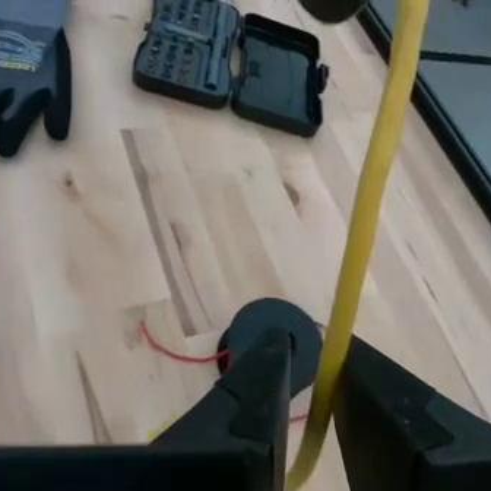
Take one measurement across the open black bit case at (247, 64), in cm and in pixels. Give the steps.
Real span ≈ 18.6 cm
Endpoints: (146, 34), (324, 87)
Apparent span = sqrt((324 - 146)^2 + (87 - 34)^2) = 186 px
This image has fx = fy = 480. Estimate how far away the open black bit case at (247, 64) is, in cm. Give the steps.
Distance from the camera = focal length * real span / apparent span = 480 * 18.6 / 186 = 48.0 cm
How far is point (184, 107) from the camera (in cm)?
44.3
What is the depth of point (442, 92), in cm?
216.7
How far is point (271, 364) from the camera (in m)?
0.082
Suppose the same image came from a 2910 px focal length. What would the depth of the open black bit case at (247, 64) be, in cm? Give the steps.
Distance from the camera = focal length * real span / apparent span = 2910 * 18.6 / 186 = 291.0 cm
